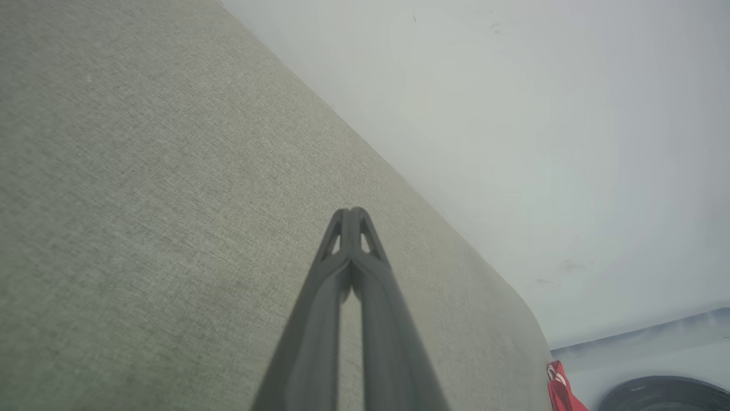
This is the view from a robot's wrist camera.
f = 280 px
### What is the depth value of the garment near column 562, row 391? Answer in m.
about 0.464 metres

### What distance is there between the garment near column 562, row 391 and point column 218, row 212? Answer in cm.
about 61.8 centimetres

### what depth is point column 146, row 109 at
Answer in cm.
about 19.3 centimetres

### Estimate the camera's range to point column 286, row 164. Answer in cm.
about 26.8 centimetres

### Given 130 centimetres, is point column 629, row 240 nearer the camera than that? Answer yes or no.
yes

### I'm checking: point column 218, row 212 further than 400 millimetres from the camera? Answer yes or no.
no

